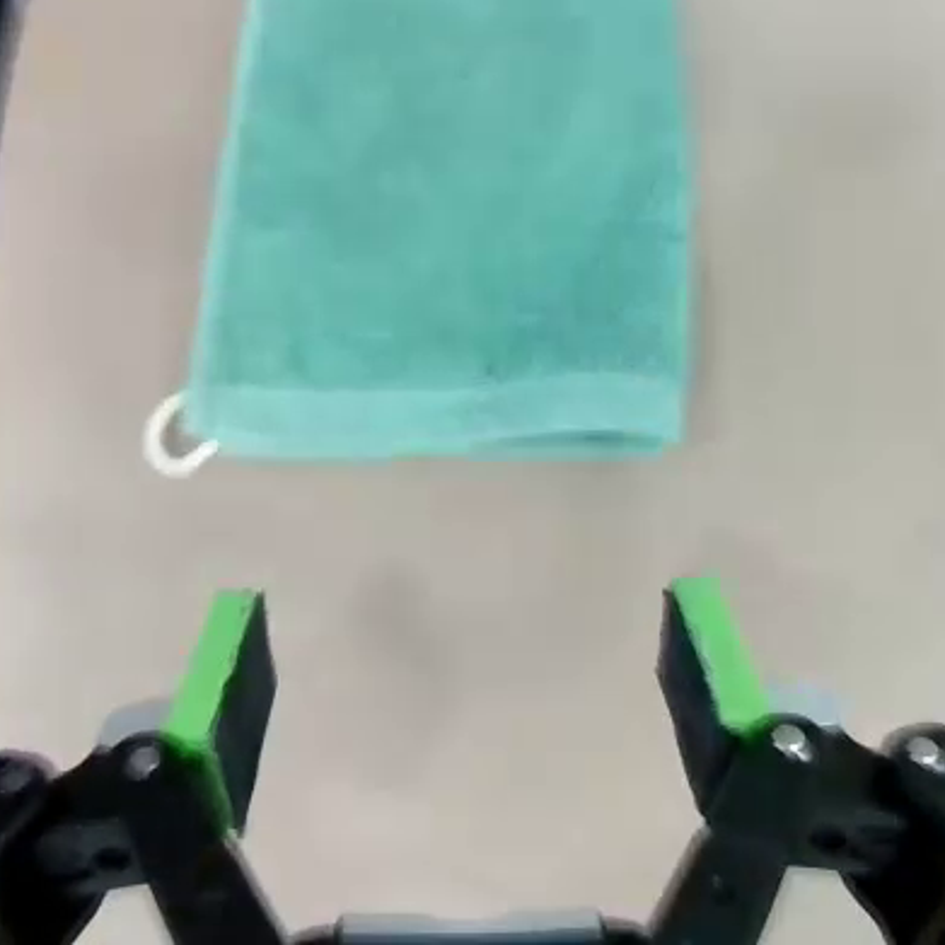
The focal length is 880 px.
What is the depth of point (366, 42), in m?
0.334
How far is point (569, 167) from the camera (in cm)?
31.8
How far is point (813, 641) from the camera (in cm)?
28.1
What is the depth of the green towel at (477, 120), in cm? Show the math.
Real span ≈ 17.8 cm
Opposite edges: (230, 120), (682, 120)
Span in the image = 682 − 230 = 452 px
Depth = focal length × real span / span in the image = 880 × 17.8 / 452 = 34.7 cm
